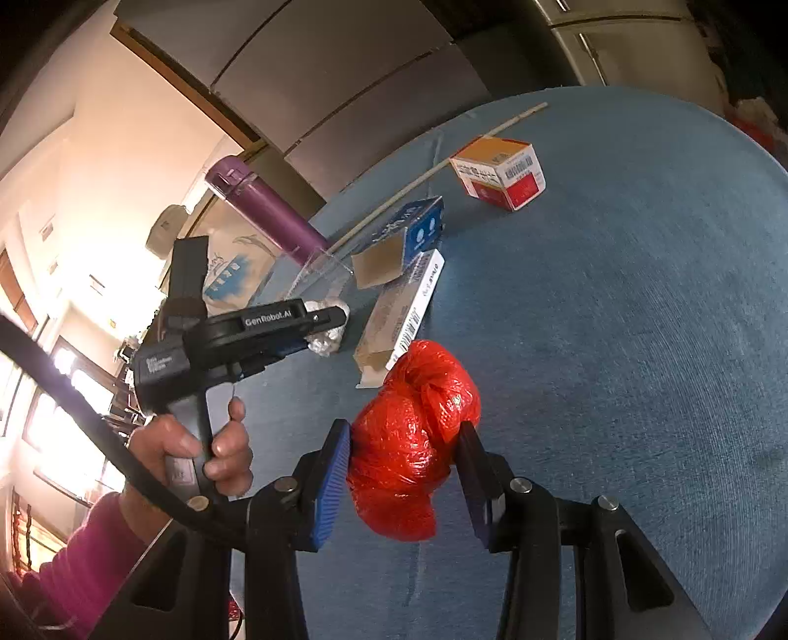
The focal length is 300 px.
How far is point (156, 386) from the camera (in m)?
0.12
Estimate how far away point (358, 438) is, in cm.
11.4
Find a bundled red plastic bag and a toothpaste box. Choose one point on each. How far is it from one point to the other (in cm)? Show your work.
Bundled red plastic bag: pixel (403, 434), depth: about 10.6 cm
Toothpaste box: pixel (395, 321), depth: about 21.1 cm
Gap in the image plane: about 5.0 cm
Depth gap = 21.1 - 10.6 = 10.5 cm
Straight-line distance = sqrt(gap in the image plane^2 + depth gap^2) = sqrt(5.0^2 + 10.5^2) = 11.6 cm
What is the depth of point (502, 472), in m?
0.08
